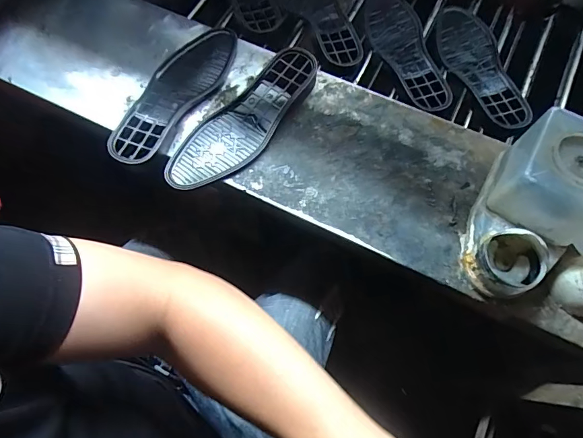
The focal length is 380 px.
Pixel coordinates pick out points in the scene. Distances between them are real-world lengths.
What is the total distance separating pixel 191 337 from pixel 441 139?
43.5 cm

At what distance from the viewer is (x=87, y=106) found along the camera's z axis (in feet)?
1.891

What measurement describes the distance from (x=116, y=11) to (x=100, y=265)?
1.872 feet

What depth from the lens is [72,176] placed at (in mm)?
761

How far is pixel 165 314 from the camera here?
12.12 inches

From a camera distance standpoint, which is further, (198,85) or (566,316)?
(198,85)

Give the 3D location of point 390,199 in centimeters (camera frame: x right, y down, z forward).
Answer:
(13.3, -2.7, 51.6)

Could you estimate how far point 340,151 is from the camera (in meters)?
0.542

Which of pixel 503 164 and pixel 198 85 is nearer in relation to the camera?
pixel 503 164

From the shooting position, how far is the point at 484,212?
1.566 feet

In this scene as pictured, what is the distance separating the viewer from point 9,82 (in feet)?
1.984

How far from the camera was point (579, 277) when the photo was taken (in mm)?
438

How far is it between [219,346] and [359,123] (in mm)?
385

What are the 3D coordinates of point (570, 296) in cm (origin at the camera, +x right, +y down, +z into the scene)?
(32.4, 9.0, 44.5)

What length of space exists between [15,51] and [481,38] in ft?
2.547

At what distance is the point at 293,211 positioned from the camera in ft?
1.676

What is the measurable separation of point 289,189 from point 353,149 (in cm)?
10.9

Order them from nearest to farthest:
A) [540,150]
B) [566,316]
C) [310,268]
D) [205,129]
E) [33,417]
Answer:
[33,417] < [540,150] < [566,316] < [205,129] < [310,268]

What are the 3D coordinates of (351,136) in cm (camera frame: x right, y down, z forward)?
(8.5, -11.8, 55.0)

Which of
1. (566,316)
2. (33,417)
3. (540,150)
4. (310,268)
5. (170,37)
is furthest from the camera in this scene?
(310,268)

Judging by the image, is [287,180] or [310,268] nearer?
[287,180]

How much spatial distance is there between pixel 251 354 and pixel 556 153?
0.378 meters

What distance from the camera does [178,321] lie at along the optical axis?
30.8 cm
